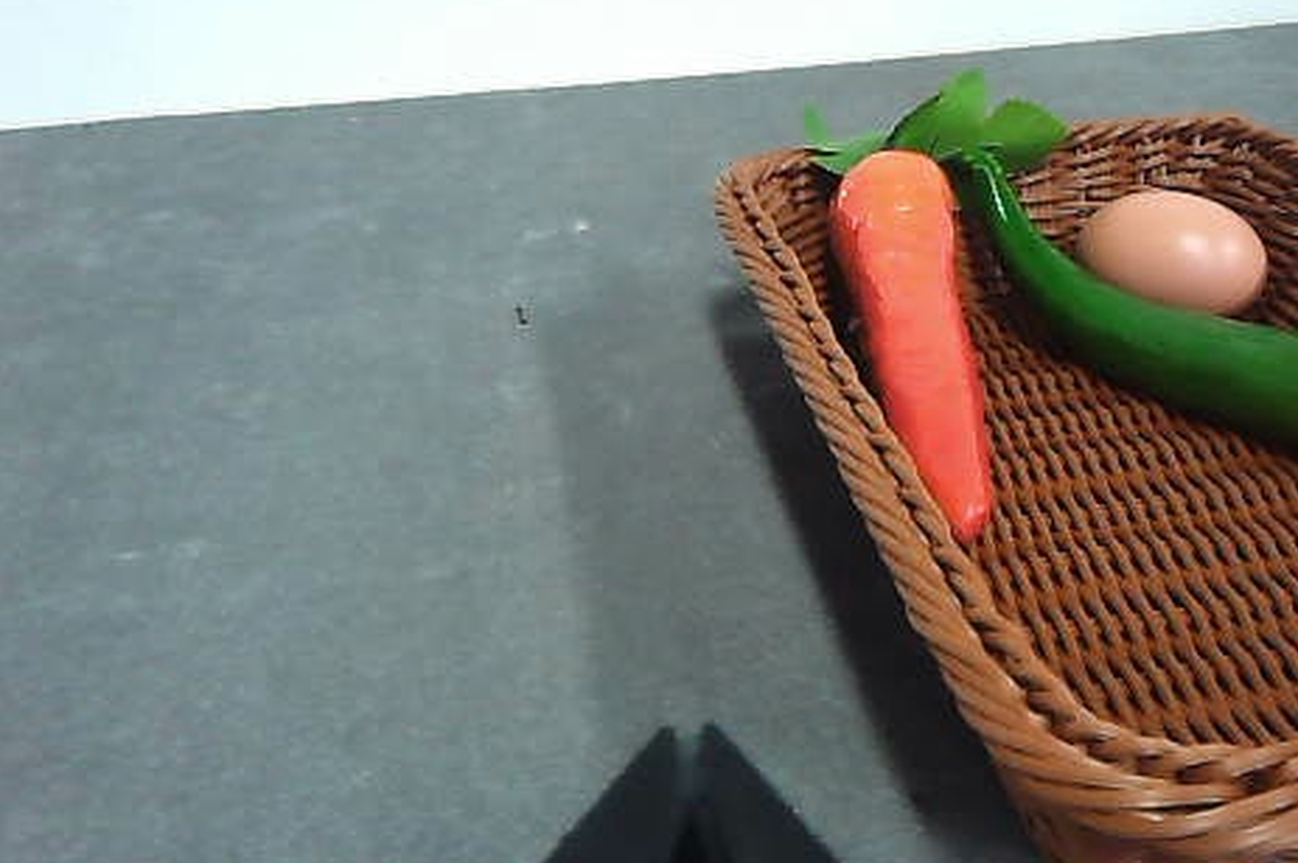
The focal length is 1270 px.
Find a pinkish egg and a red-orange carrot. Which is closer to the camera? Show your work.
Pinkish egg: pixel (1173, 247), depth ≈ 40.3 cm
Red-orange carrot: pixel (915, 329), depth ≈ 35.7 cm
Comparison: 35.7 < 40.3
Closer to the camera: red-orange carrot
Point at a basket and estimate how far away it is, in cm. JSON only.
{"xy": [1232, 794], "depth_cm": 19.2}
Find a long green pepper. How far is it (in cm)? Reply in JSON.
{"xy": [1204, 357], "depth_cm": 36.8}
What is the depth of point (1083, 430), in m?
0.378
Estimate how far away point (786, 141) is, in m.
0.638
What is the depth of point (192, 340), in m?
0.477
